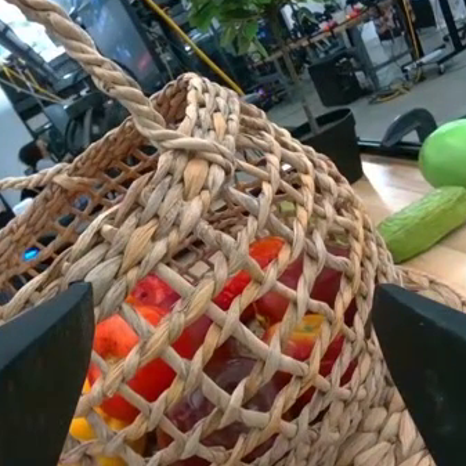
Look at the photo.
[request] Would the gripper have to move left or right to meet the basket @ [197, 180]?
[reply] Left.
[request] lateral delta fingertips to the cucumber
(in cm)
[reply] Right: 20.2 cm.
[request] In the approach direction, what's the distance between the fingertips and the cucumber? (in cm)
[reply] About 31.1 cm.
